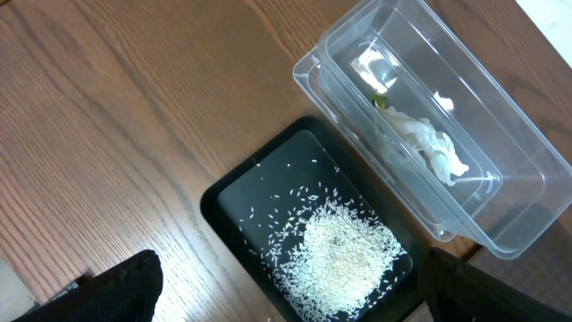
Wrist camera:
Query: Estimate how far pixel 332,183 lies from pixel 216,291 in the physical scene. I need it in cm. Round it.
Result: 21cm.
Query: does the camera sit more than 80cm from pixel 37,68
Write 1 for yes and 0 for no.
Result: 0
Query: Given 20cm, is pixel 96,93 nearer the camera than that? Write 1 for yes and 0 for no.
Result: 0
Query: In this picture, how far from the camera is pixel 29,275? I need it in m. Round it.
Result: 0.35m.
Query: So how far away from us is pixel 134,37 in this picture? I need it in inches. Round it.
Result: 16in.
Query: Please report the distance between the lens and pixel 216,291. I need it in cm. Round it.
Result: 37cm.
